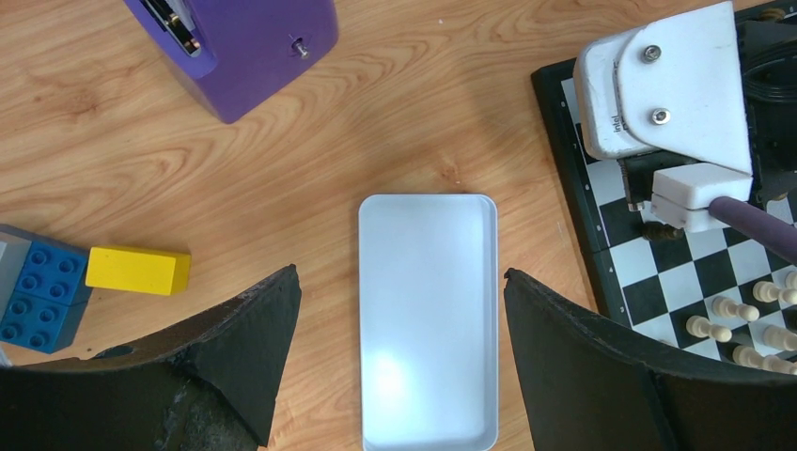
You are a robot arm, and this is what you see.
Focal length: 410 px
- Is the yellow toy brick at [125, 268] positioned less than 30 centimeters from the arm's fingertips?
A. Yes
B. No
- A
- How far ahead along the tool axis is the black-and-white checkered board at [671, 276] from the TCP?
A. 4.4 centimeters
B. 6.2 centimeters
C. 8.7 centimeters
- C
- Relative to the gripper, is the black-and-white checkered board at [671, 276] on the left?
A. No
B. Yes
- A
